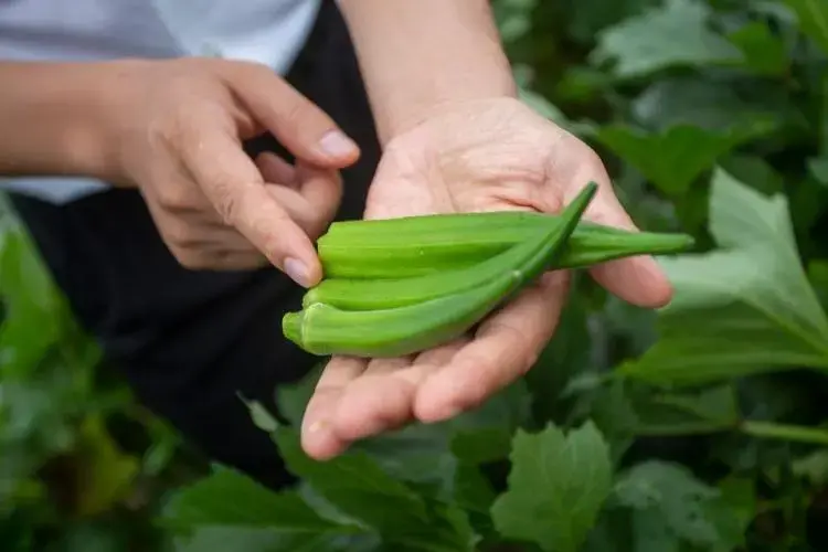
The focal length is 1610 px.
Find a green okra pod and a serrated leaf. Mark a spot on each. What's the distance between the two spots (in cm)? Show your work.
Green okra pod: pixel (469, 244), depth ≈ 61.0 cm
Serrated leaf: pixel (378, 498), depth ≈ 66.2 cm
Offset across the image ≈ 10.9 cm
Depth offset = 66.2 - 61.0 = 5.2 cm
Total distance = sqrt(offset across the image^2 + depth offset^2) = sqrt(10.9^2 + 5.2^2) = 12.1 cm
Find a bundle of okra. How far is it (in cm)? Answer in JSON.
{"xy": [445, 275], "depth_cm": 61.4}
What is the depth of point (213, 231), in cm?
66.0
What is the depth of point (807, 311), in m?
0.687
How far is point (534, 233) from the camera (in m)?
0.594
